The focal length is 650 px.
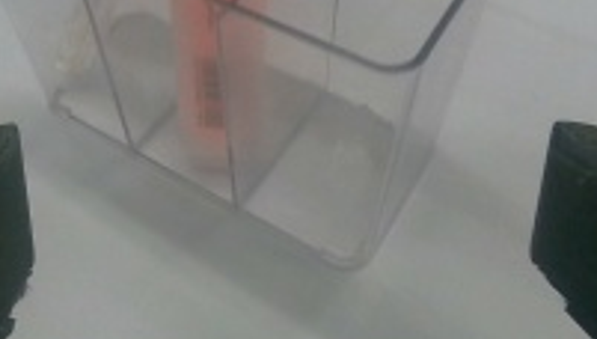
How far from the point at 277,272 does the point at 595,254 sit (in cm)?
11.4

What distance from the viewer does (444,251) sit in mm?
200

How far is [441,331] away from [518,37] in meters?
0.124

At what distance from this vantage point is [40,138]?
21.6cm

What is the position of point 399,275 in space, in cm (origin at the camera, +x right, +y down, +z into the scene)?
(2.9, 3.1, 19.5)

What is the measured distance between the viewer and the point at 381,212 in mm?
169

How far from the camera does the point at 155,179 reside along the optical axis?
0.689 ft

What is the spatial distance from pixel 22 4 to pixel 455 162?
0.144 meters

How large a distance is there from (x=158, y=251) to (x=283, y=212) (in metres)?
0.041

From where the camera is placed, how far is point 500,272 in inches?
7.76

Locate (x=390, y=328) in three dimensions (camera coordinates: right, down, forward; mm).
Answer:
(25, 45, 185)

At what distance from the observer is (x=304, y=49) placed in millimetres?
127

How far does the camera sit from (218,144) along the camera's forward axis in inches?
6.96

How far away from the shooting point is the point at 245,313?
0.185m

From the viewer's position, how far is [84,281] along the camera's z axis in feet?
0.616

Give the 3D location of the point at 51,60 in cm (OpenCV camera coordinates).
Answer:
(-7.7, -3.4, 19.4)

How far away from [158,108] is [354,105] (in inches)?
2.68

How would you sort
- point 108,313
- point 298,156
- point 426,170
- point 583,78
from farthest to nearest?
point 583,78 → point 426,170 → point 108,313 → point 298,156

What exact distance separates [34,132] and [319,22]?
0.105m

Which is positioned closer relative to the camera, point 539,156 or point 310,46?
point 310,46

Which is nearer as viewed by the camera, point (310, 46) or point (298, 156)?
point (310, 46)

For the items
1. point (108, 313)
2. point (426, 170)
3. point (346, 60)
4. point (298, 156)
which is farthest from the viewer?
point (426, 170)

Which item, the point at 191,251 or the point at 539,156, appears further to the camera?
the point at 539,156
